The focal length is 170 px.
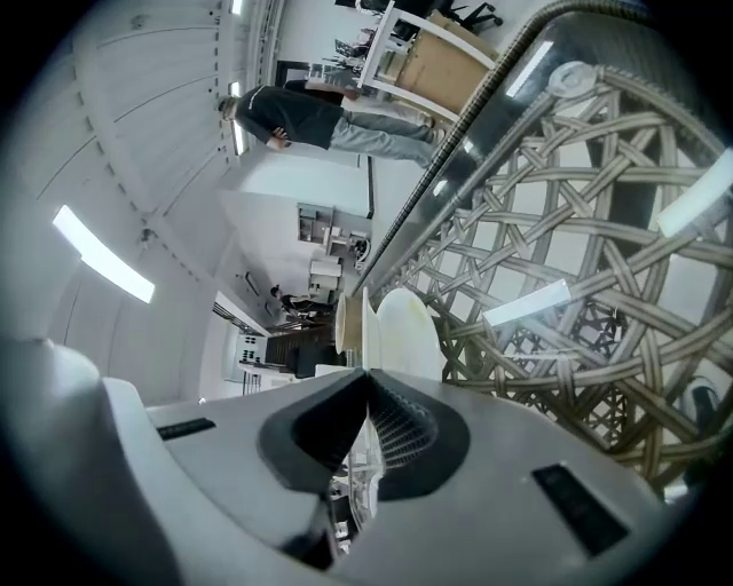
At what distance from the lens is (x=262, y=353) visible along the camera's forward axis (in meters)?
8.03

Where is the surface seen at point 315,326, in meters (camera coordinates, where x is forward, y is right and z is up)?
(5.149, -1.707, -1.252)

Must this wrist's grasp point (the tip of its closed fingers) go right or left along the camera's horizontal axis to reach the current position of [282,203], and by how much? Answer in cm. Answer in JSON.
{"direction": "left", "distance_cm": 147.5}

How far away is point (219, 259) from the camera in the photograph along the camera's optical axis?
259.5 cm

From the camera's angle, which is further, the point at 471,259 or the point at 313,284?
the point at 313,284

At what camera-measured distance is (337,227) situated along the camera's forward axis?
2.67m

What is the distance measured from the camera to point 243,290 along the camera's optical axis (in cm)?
409.7

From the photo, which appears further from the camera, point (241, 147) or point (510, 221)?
point (241, 147)

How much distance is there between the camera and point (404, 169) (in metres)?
1.87

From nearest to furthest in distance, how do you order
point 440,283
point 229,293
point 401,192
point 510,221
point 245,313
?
1. point 510,221
2. point 440,283
3. point 401,192
4. point 229,293
5. point 245,313

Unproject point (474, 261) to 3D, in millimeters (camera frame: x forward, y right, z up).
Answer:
(118, 78, 19)

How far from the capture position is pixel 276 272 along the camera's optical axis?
4.52 metres

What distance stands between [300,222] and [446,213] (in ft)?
10.71

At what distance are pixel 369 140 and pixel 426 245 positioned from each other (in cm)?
110.4

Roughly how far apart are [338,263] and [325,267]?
0.37 metres

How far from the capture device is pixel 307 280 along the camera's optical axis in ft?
16.14

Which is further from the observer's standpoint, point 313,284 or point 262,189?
point 313,284

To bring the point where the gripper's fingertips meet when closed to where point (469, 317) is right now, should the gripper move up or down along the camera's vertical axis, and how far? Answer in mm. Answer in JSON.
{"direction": "up", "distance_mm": 29}

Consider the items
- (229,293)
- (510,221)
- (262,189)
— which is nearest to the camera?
(510,221)

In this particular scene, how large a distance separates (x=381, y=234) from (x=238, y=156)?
301.7cm

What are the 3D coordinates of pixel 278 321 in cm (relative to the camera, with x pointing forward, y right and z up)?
(673.8, -387.6, -146.4)

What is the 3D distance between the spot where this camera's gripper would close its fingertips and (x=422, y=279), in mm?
117

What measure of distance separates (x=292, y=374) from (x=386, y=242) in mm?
4739

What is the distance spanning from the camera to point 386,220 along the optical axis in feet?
7.39

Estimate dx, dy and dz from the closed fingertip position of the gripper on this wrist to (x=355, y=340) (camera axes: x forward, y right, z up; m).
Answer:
(0.194, -0.020, -0.044)

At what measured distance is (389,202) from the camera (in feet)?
7.25

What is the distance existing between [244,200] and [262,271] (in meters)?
2.45
